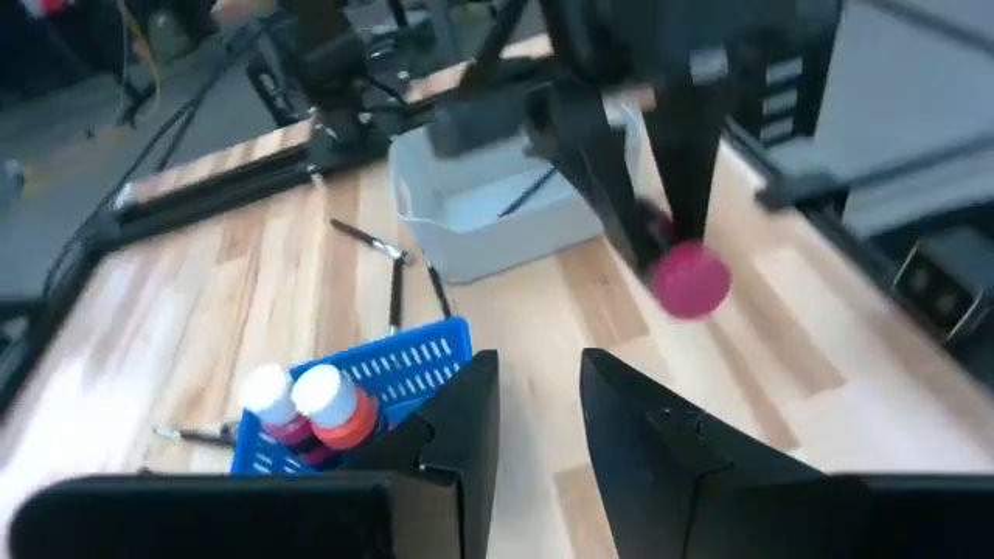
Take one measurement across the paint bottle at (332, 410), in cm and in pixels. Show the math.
Physical span ≈ 3.0 cm
Opposite edges: (313, 425), (360, 390)
Apparent span = √((360 − 313)² + (425 − 390)²) = 59 px
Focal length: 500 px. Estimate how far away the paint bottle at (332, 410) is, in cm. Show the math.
Depth = focal length × physical span ÷ apparent span = 500 × 3.0 ÷ 59 = 25.4 cm
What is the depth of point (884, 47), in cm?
199.3
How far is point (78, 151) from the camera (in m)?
3.695
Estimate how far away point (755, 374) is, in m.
0.305
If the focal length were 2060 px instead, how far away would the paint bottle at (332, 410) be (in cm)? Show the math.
Depth = focal length × physical span ÷ apparent span = 2060 × 3.0 ÷ 59 = 104.7 cm
